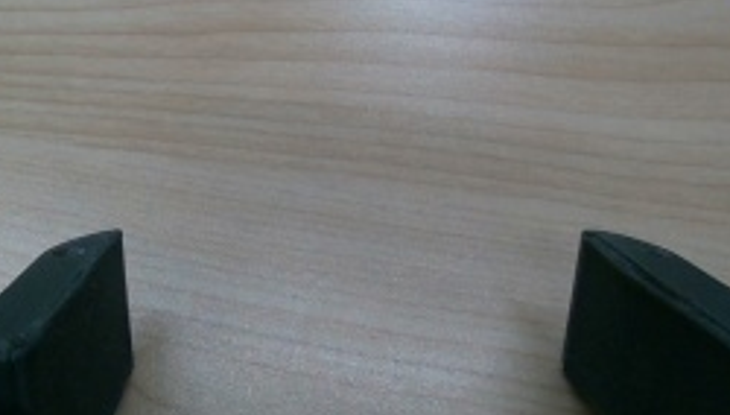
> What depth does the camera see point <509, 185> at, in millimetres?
Somewhere near 125 mm.
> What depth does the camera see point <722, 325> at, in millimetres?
Somewhere near 67 mm.
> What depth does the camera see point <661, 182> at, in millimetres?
Somewhere near 128 mm.
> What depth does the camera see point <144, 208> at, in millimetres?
Somewhere near 115 mm.
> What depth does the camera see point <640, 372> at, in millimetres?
Somewhere near 78 mm.
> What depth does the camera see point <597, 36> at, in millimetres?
Somewhere near 149 mm.
